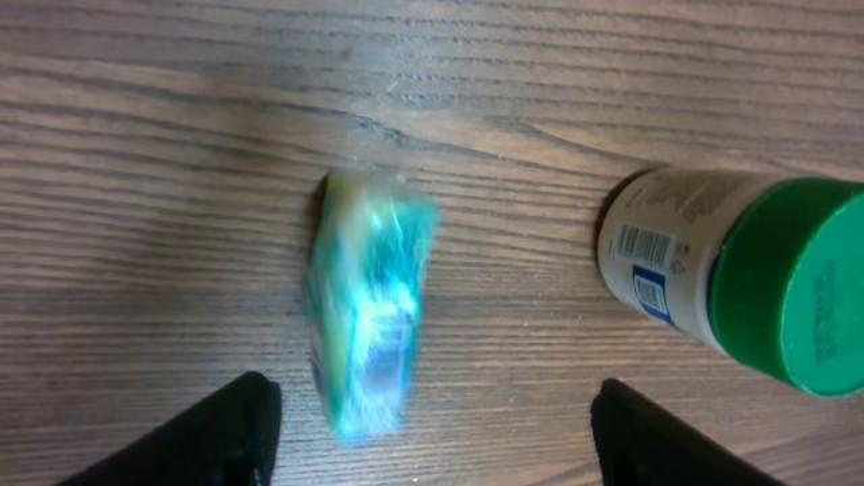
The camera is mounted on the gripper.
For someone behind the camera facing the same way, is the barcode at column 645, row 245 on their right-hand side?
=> Yes.
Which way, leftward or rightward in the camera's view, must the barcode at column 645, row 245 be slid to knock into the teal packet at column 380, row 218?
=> Leftward.
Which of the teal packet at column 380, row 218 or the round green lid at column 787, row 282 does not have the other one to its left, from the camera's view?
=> The teal packet.
